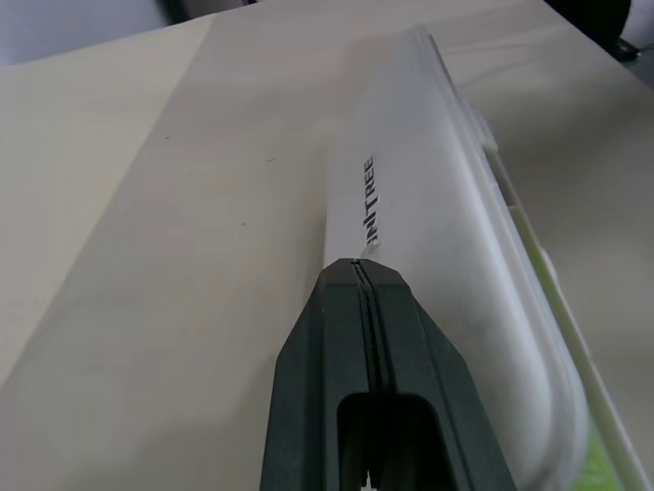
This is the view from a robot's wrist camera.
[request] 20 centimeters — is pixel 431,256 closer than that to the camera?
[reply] Yes.
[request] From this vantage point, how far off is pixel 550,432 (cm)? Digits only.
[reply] 6.9
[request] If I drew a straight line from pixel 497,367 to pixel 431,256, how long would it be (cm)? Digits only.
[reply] 3.7
